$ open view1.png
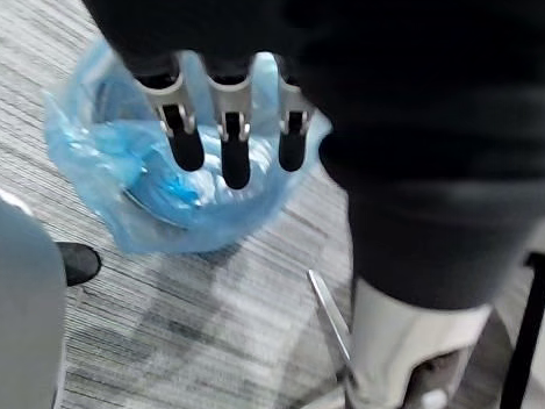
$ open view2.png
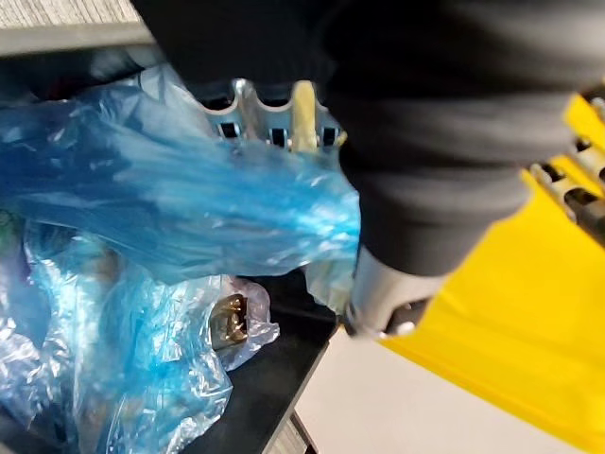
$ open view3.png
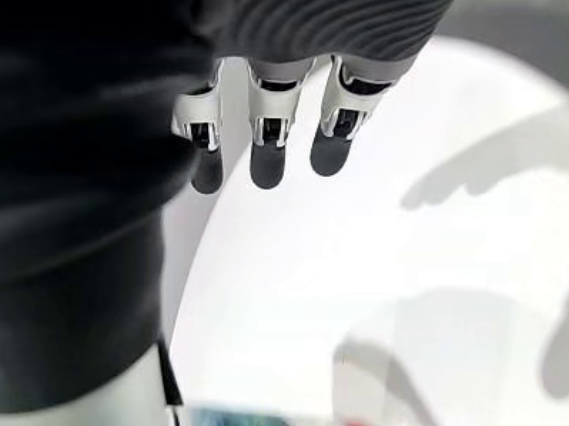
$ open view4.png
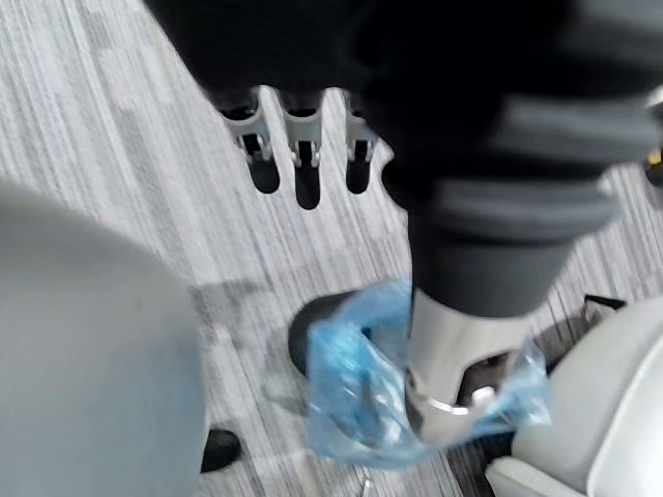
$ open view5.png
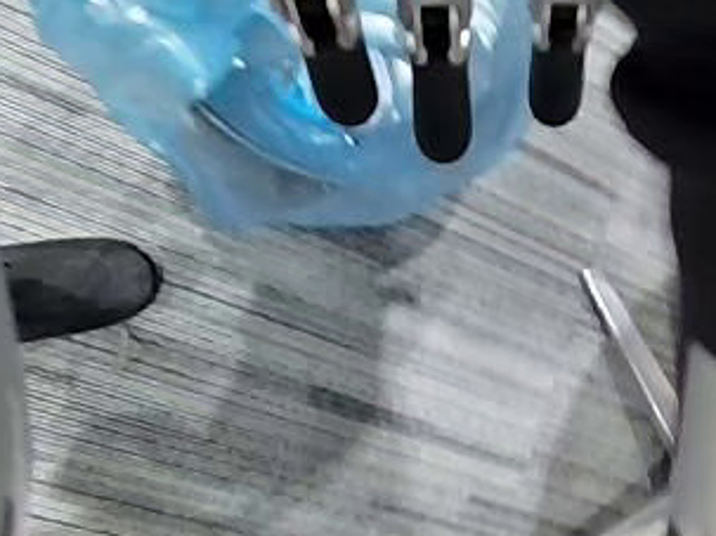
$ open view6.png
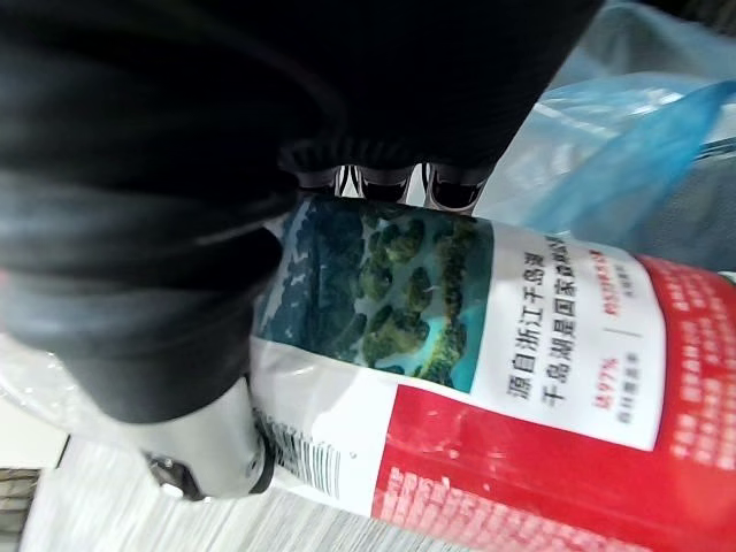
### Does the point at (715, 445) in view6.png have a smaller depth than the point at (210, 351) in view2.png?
Yes.

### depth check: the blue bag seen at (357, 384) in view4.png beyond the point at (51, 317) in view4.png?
Yes.

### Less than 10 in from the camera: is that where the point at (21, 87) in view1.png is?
No.

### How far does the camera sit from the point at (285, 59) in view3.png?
3.3 in.

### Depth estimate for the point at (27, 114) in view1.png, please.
20.4 in.

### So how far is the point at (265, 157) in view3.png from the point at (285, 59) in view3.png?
3.0 in.

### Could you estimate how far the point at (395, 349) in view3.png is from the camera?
9.6 in.

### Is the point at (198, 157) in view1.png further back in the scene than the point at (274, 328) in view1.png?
No.

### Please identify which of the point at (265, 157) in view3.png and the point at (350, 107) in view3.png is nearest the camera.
The point at (350, 107) in view3.png.

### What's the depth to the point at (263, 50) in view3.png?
3.1 in.

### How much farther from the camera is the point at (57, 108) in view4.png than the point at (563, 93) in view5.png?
12.2 in.

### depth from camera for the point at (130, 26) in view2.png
5.9 in.

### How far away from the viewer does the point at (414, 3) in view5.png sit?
5.6 in.

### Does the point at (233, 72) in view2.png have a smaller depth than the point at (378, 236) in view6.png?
Yes.

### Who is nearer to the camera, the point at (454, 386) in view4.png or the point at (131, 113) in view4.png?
The point at (454, 386) in view4.png.

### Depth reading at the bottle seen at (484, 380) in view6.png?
3.1 in.

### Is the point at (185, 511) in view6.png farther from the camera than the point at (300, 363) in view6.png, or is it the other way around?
The point at (185, 511) in view6.png.

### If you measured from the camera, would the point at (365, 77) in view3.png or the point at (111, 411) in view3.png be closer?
The point at (111, 411) in view3.png.

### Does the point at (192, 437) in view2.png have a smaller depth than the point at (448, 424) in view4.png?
No.

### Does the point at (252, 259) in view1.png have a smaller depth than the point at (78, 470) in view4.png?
No.

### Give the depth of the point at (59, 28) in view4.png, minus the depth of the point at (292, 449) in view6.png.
15.1 in.

